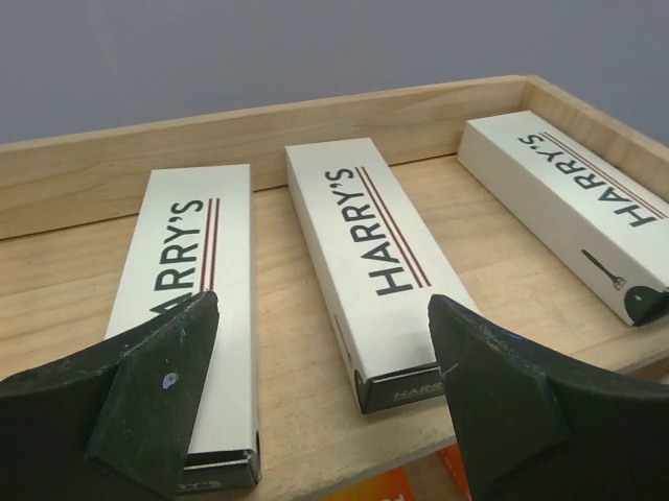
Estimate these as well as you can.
Aligning the TCP with the orange pack at (x=389, y=485) requires a shift to the right.
Relative to the gripper, the box at (x=379, y=261) is on the right.
